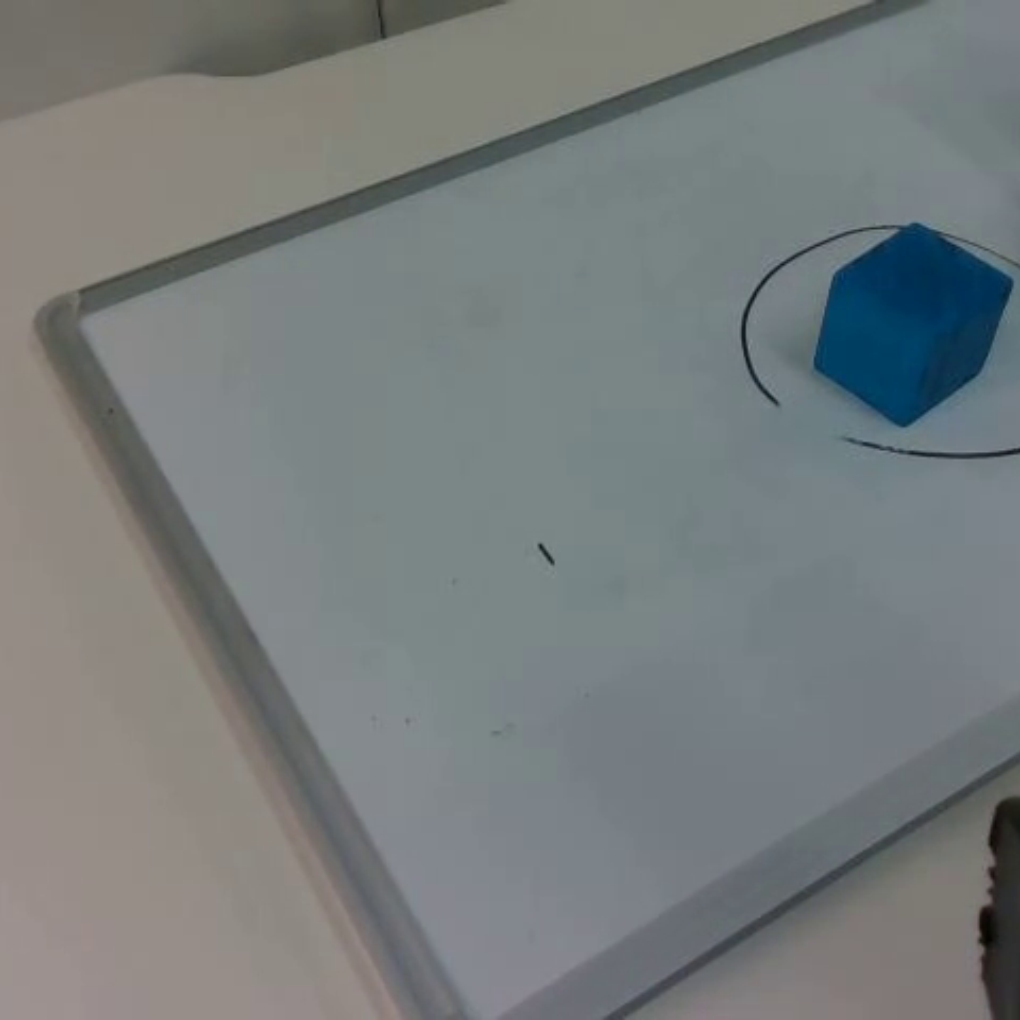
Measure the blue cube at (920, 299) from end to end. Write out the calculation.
Actual size ≈ 7.0 cm
Edge pixels: (860, 400), (955, 242)
Size in pixels = sqrt((955 - 860)^2 + (400 - 242)^2) = 184 px
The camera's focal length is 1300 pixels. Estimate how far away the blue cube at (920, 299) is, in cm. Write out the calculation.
Depth = focal length * actual size / size in pixels = 1300 * 7.0 / 184 = 49.5 cm
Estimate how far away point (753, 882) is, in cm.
40.0
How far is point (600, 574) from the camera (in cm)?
47.6
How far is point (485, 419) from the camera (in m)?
0.527
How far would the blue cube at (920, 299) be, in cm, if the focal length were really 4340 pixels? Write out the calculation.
Depth = focal length * actual size / size in pixels = 4340 * 7.0 / 184 = 165.1 cm
